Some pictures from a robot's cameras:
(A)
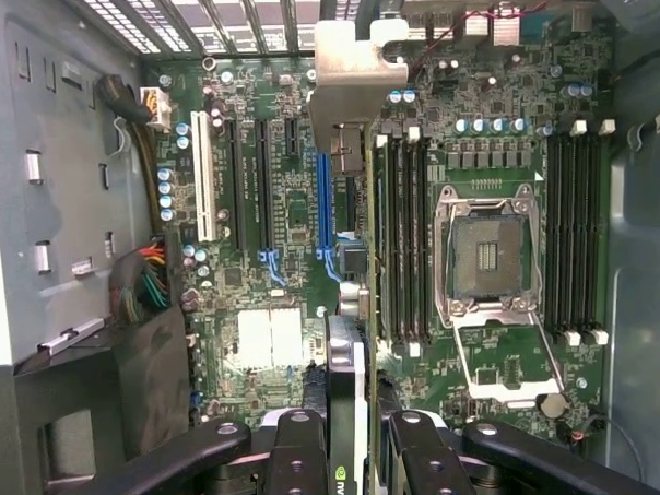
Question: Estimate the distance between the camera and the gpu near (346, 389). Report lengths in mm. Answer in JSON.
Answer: {"value_mm": 128}

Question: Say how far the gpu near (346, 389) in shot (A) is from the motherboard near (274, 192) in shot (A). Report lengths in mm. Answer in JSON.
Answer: {"value_mm": 196}

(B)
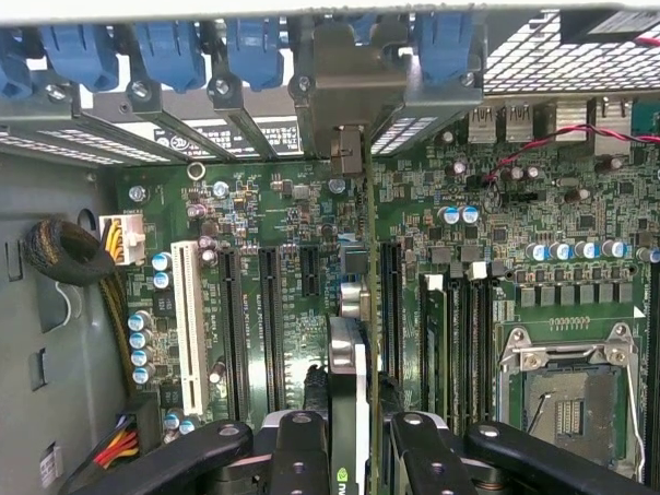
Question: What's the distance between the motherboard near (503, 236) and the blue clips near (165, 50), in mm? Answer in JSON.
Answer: {"value_mm": 184}

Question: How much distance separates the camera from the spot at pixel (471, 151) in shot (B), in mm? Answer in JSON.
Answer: {"value_mm": 216}

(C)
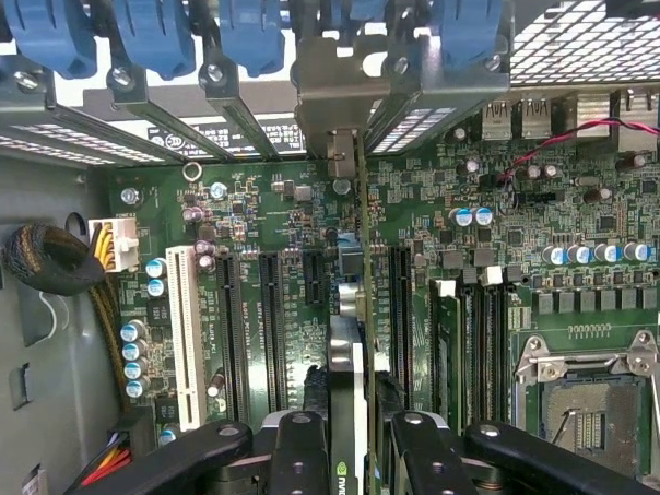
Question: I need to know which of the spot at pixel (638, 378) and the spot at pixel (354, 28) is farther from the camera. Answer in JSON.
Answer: {"value": "spot at pixel (638, 378)"}

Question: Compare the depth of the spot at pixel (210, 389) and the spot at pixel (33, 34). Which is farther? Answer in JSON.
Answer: {"value": "spot at pixel (210, 389)"}

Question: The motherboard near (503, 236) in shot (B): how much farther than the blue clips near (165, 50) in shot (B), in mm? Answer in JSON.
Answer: {"value_mm": 130}

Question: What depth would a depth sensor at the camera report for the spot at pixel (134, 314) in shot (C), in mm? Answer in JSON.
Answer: {"value_mm": 205}

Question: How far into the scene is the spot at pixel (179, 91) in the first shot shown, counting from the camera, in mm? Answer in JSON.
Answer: {"value_mm": 293}

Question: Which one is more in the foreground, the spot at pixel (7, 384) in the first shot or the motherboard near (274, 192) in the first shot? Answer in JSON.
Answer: {"value": "spot at pixel (7, 384) in the first shot"}

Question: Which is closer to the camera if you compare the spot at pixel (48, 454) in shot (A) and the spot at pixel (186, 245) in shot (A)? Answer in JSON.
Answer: {"value": "spot at pixel (48, 454) in shot (A)"}

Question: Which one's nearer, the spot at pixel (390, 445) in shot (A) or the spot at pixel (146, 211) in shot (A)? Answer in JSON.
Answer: {"value": "spot at pixel (390, 445) in shot (A)"}

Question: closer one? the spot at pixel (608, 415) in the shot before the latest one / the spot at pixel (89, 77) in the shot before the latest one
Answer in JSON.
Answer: {"value": "spot at pixel (89, 77) in the shot before the latest one"}

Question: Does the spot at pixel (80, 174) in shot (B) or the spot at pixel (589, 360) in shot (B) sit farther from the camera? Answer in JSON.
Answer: {"value": "spot at pixel (589, 360) in shot (B)"}

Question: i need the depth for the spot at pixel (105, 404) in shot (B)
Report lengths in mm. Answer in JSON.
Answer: {"value_mm": 206}

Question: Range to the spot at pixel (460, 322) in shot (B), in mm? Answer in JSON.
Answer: {"value_mm": 224}

